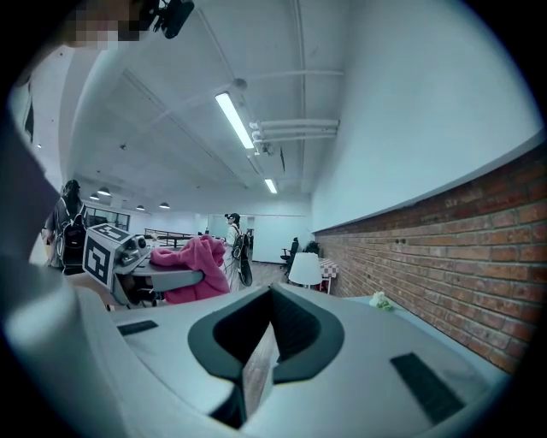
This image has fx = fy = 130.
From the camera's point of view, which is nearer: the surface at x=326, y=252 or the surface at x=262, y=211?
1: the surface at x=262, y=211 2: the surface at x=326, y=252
2
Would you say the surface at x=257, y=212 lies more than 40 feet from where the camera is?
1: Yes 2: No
2
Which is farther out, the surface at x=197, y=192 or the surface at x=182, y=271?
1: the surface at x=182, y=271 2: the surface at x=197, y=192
2
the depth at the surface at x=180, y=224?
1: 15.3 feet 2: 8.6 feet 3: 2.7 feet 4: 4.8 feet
1
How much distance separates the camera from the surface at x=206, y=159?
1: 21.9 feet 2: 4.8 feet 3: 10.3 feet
3
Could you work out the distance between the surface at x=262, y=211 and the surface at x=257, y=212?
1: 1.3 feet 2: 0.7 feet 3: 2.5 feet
2
